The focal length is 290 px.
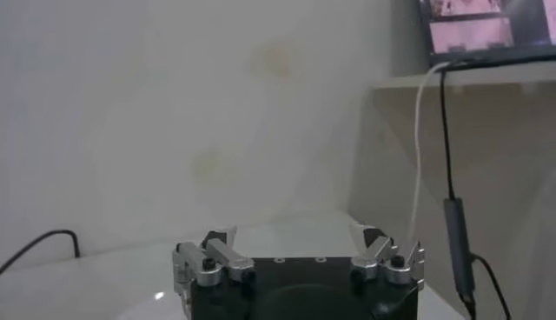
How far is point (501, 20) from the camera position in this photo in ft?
1.80

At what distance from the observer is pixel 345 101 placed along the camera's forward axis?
1.915ft

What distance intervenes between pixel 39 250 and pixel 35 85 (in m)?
0.29

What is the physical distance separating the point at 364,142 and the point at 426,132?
0.490 ft

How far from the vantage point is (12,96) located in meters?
0.47

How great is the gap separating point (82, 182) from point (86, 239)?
0.11 meters

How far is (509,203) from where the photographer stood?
2.325 feet

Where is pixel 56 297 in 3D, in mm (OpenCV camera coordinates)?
(-334, 197, 421)

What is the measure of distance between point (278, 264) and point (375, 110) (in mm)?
514

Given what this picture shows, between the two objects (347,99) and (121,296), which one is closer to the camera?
(121,296)

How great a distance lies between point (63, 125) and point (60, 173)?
85 millimetres

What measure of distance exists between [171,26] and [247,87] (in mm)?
164

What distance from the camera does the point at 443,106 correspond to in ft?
1.24

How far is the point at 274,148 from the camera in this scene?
1.873 feet

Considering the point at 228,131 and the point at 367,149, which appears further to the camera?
the point at 367,149

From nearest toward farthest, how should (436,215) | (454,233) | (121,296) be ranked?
(454,233), (121,296), (436,215)

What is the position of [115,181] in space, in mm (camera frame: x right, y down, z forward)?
(-300, 29, 520)

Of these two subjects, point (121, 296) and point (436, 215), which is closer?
point (121, 296)

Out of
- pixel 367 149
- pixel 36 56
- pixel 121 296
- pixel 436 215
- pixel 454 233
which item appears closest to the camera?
pixel 454 233

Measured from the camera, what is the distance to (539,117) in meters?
0.67

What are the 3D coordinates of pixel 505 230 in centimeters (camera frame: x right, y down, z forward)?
(57.6, 16.7, 72.4)

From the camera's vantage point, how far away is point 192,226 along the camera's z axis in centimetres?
56.5

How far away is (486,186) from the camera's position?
68.5cm
